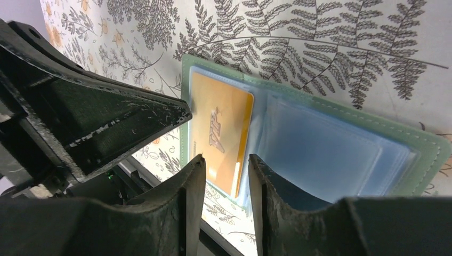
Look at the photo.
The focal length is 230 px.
Which horizontal direction, as seen in the wrist camera image, should the card holder near (344, 153) be moved so it's aligned with the gripper?
Answer: left
From the camera's view, to reach the tan credit card, which way must the card holder near (344, 153) travel horizontally?
Answer: left
In this photo, which way must the card holder near (344, 153) travel vertically to reach the tan credit card: up or down?
Answer: up
